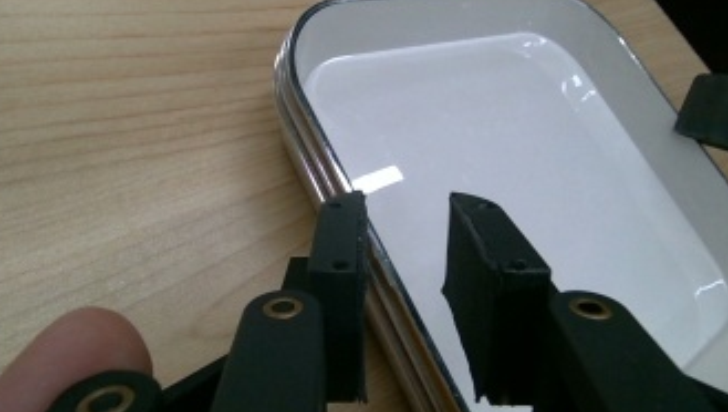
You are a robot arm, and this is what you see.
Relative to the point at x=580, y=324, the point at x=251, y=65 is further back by 9.0cm.
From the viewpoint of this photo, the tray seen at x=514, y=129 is 18.7cm away.
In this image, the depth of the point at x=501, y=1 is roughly 18.5cm.
